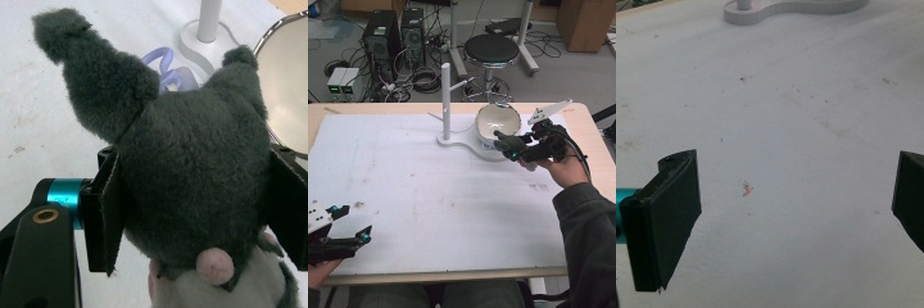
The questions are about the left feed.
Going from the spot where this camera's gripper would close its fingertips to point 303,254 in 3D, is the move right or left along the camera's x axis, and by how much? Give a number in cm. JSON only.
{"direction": "right", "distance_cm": 2.7}

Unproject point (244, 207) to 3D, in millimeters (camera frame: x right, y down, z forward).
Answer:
(24, 14, 72)

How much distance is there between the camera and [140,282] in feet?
0.67

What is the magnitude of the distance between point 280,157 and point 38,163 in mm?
220

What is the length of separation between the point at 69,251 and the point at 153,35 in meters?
0.31

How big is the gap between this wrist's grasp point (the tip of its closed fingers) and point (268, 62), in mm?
152

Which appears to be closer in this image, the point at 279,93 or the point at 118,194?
the point at 118,194

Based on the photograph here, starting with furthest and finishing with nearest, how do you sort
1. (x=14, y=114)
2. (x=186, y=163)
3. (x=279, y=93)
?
(x=14, y=114)
(x=279, y=93)
(x=186, y=163)

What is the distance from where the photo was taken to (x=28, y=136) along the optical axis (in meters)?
0.26

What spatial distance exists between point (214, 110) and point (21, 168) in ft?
0.72

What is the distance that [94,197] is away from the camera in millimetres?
69

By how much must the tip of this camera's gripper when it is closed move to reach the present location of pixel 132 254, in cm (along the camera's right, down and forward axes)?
(-2.9, 7.0, 10.1)

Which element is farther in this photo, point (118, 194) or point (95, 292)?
point (95, 292)

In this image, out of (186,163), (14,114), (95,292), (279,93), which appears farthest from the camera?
(14,114)

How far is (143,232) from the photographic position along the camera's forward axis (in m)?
0.08

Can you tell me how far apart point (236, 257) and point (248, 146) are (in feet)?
0.10

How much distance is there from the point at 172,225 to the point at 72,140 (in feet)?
0.68

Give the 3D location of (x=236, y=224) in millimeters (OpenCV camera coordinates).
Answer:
(21, 18, 71)

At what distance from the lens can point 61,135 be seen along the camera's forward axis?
0.866ft

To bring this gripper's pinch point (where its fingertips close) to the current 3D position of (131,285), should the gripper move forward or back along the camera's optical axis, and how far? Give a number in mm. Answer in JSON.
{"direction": "forward", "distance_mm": 92}

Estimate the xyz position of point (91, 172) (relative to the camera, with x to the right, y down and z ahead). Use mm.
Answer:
(-54, 16, 246)

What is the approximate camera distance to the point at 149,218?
0.07 meters

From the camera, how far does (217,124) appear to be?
75 mm

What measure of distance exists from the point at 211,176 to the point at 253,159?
1.5cm

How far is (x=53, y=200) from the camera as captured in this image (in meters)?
0.08

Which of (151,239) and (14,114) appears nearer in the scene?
(151,239)

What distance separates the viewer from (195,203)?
0.07 m
